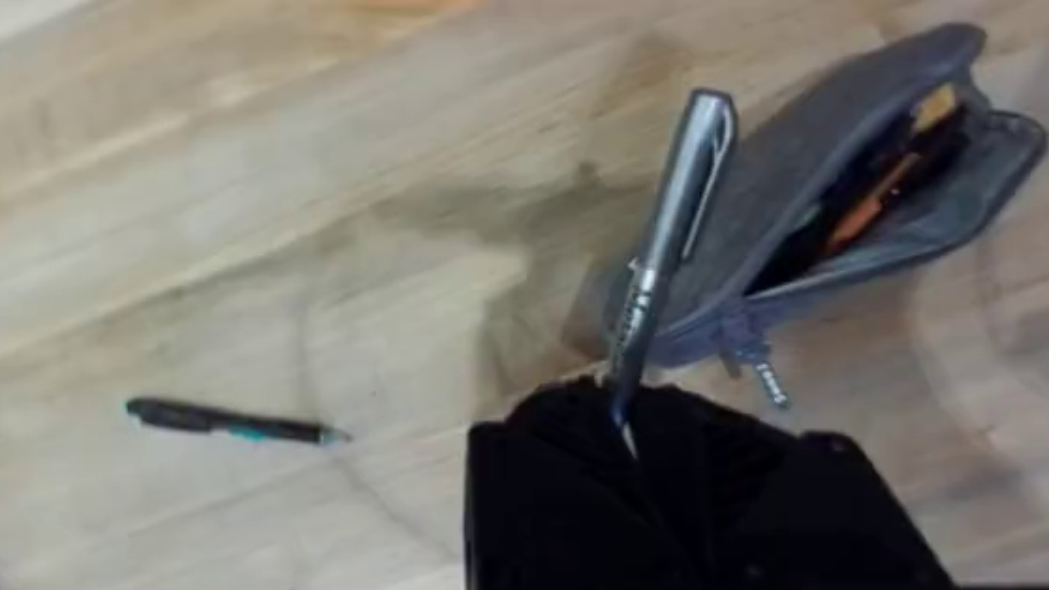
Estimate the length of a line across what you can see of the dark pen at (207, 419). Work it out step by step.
Physical size ≈ 14.0 cm
Opposite edges: (126, 407), (340, 441)
Size in the image = √((340 - 126)² + (441 - 407)²) = 217 px
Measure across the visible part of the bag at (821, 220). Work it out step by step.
Physical size ≈ 22.0 cm
Opposite edges: (662, 363), (974, 85)
Size in the image = √((974 - 662)² + (363 - 85)²) = 418 px
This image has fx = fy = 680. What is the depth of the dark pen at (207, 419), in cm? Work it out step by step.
Distance = focal length · physical size / size in the image = 680 · 14.0 / 217 = 43.9 cm
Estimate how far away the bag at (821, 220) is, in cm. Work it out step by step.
Distance = focal length · physical size / size in the image = 680 · 22.0 / 418 = 35.8 cm
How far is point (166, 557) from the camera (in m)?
0.46
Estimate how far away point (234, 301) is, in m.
0.44
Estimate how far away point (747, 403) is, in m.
0.42
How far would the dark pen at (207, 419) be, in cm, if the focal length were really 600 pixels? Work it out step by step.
Distance = focal length · physical size / size in the image = 600 · 14.0 / 217 = 38.7 cm
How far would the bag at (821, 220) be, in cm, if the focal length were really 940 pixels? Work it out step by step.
Distance = focal length · physical size / size in the image = 940 · 22.0 / 418 = 49.5 cm
